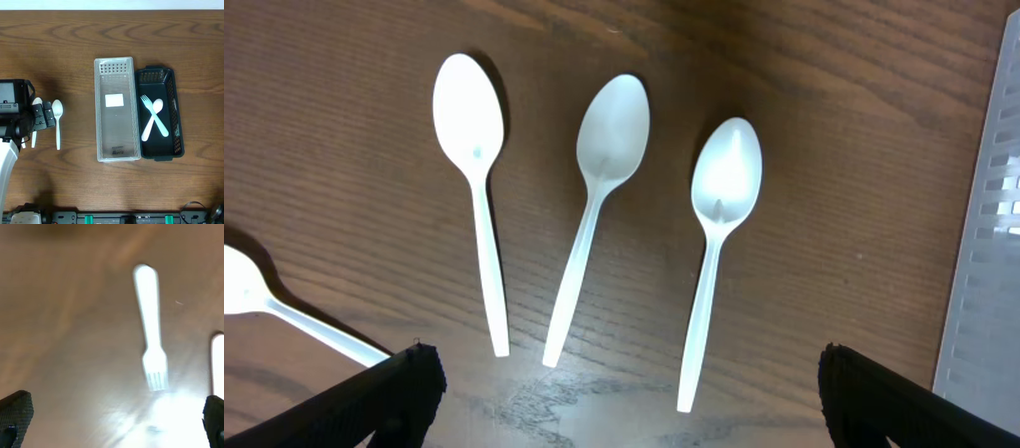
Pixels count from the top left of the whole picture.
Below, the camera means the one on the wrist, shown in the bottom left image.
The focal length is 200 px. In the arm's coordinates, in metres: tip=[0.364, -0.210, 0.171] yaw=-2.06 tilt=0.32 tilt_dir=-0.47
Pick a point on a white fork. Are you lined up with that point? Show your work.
White fork: pixel (150, 330)
Spot straight below the gripper: (118, 346)
Gap right in the picture ≈ 0.043 m
Gap up in the picture ≈ 0.023 m
Picture right, in the arm's axes = (cos(yaw), sin(yaw)) = (cos(-2.06), sin(-2.06)) = (-0.470, -0.883)
Picture up, in the arm's axes = (-sin(yaw), cos(yaw)) = (0.883, -0.470)
Move = gap right * picture right + gap up * picture up = 0.043 * (-0.470, -0.883) + 0.023 * (0.883, -0.470) = (0.000, -0.049) m
New position = tip + move = (0.364, -0.210) + (0.000, -0.049) = (0.364, -0.259) m
Length of the move = sqrt(0.000^2 + (-0.049)^2) = 0.049 m
Lined up (within 0.02 m)? 0.049 >= 0.02, so no
